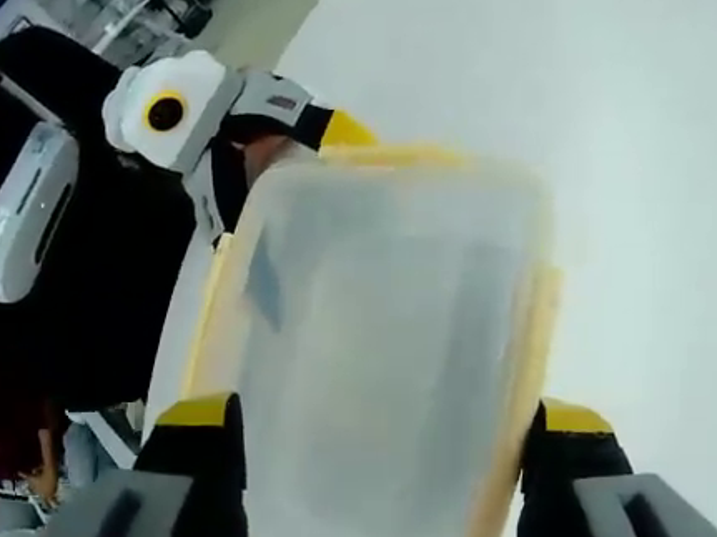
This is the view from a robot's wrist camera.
Question: How far is the surface at (501, 245) beyond the surface at (504, 466) as seen from the camera in centimeters?
Answer: ~10.0 centimetres.

Question: Find the distance between the surface at (265, 9) and the camera. Answer in centimeters.
Answer: ~224.5 centimetres.

Question: How far does the camera sit from the surface at (403, 404) in centimeters?
Answer: ~18.0 centimetres.

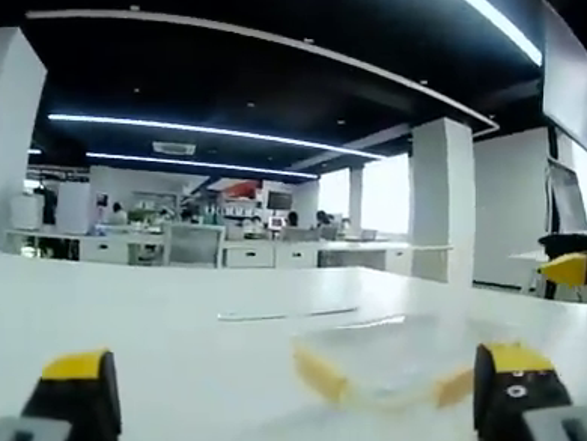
Question: How far is the surface at (357, 53) beyond the surface at (131, 17) as seen from the camera in centimeters?
Answer: ~93.0 centimetres.

Question: Find the distance between the surface at (523, 352) and the camera. Answer in centimeters.
Answer: ~8.3 centimetres.

Question: How far does the camera sit from the surface at (283, 190) in centimeters?
Answer: ~602.6 centimetres.

